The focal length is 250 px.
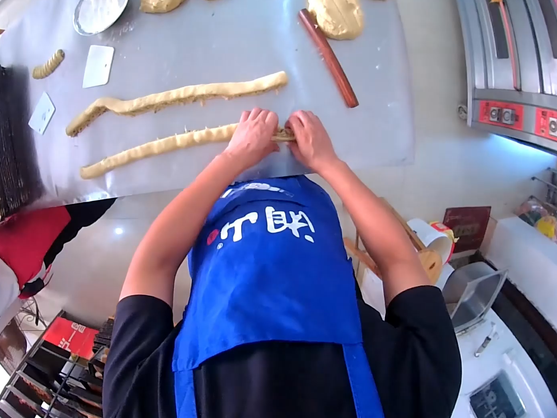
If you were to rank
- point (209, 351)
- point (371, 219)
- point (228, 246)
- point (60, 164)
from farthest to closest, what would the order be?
point (60, 164) > point (371, 219) > point (228, 246) > point (209, 351)

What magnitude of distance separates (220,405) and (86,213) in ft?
3.71

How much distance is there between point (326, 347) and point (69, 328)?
2.52 meters

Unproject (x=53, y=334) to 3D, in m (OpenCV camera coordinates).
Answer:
(-2.020, 1.220, 1.332)

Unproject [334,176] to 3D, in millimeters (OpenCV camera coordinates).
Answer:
(117, -66, 502)

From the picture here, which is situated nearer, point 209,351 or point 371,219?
point 209,351

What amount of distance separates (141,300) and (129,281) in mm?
38

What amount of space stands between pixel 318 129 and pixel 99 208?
1100mm

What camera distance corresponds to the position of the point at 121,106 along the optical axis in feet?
1.60

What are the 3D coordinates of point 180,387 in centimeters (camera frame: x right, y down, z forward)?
(-9.0, 17.9, 18.3)

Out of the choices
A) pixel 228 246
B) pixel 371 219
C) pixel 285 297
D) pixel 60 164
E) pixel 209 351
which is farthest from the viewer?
pixel 60 164

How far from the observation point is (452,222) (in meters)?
1.64

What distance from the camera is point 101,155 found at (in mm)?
550

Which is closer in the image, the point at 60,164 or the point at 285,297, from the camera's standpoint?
the point at 285,297

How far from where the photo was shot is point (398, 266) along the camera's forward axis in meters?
0.39

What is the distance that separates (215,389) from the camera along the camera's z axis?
178mm

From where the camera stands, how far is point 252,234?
38.5 centimetres

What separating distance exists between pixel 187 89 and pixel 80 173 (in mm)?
389

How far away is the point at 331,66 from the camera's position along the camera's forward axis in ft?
1.70

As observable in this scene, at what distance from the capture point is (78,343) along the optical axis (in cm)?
135.8

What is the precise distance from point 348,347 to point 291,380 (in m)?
0.07

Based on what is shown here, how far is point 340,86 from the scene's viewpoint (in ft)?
1.75

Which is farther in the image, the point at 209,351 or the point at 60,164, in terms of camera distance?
the point at 60,164
